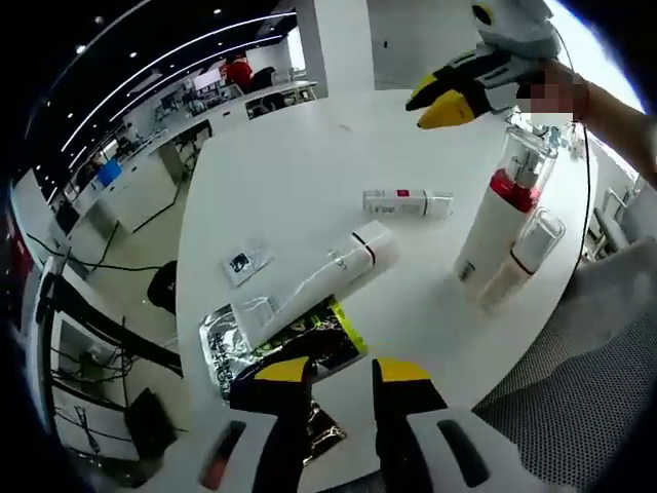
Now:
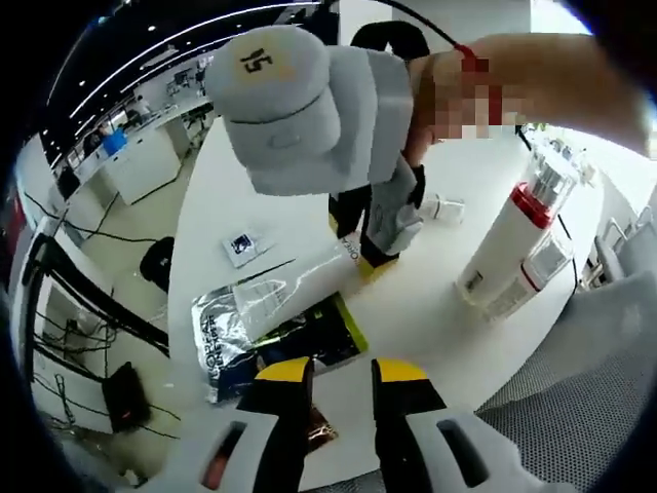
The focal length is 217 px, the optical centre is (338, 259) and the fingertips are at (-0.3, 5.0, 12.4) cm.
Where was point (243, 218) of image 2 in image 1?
[241, 235]
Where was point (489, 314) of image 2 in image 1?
[485, 304]
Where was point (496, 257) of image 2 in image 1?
[484, 246]
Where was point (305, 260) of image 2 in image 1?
[300, 269]
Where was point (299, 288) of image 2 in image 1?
[296, 297]
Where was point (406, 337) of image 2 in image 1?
[404, 335]
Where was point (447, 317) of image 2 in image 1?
[444, 311]
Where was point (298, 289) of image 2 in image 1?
[295, 298]
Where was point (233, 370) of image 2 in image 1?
[242, 382]
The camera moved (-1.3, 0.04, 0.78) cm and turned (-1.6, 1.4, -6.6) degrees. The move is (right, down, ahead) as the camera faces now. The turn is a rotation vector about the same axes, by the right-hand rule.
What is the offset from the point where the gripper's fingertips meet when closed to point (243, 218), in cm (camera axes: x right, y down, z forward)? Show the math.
Match in image 1: (241, 235)
Lens distortion: small
With the camera's turn undone = (241, 235) rotated by (1.6, -1.4, 6.6) degrees = (238, 217)
Parallax in x = 238 - 243 = -5 px, too small to triangulate
Estimated depth ≈ 27.9 cm
Right of the camera ≈ -13.2 cm
Down from the camera ≈ -5.8 cm
From the fingertips = (right, down, depth) - fingertips = (-13.2, -5.8, 27.9) - (-0.3, 5.0, 12.4) = (-12.9, -10.8, 15.5) cm
Between the fingers? no
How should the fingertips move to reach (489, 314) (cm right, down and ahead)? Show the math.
Match in image 1: (485, 304)
Lens distortion: too large to triangulate
Estimated depth ≈ 17.9 cm
Right of the camera ≈ 15.5 cm
Down from the camera ≈ 5.7 cm
From the fingertips = (right, down, depth) - fingertips = (15.5, 5.7, 17.9) - (-0.3, 5.0, 12.4) = (15.8, 0.7, 5.5) cm
Between the fingers? no
